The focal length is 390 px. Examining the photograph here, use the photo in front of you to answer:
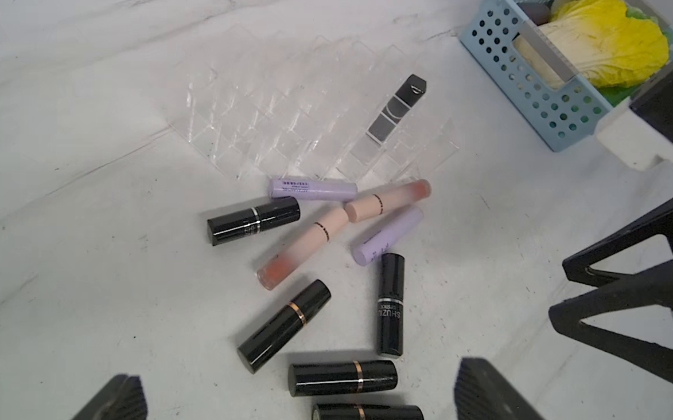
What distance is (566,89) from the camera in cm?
46.4

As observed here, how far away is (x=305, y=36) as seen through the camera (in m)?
0.42

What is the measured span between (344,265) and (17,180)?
26.3 centimetres

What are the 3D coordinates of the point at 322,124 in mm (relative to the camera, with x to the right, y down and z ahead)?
(-15, -81, 386)

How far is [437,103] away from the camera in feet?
1.54

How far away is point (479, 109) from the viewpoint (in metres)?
0.49

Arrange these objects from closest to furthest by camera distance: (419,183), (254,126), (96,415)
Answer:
(96,415) → (254,126) → (419,183)

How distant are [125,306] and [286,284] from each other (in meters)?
0.12

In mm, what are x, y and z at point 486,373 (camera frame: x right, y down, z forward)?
(32, 33, 95)

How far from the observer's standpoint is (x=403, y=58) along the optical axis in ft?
1.57

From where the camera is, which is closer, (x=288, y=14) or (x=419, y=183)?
(x=419, y=183)

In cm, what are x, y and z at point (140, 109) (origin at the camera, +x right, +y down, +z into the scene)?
(-17.2, -8.2, 31.1)

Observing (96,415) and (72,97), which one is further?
(72,97)

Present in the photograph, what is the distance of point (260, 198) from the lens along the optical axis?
330mm

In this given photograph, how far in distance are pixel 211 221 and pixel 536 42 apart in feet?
1.34

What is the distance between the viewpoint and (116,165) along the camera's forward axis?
0.938 ft

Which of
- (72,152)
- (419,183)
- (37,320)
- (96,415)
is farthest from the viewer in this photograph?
(419,183)

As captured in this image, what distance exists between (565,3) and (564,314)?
18.51 inches

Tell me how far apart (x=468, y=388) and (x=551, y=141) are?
48.3 centimetres

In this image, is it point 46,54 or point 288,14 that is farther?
point 288,14

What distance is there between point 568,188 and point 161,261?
460 mm

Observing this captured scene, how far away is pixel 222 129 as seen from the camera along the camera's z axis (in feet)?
1.10

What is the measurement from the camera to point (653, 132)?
0.21m
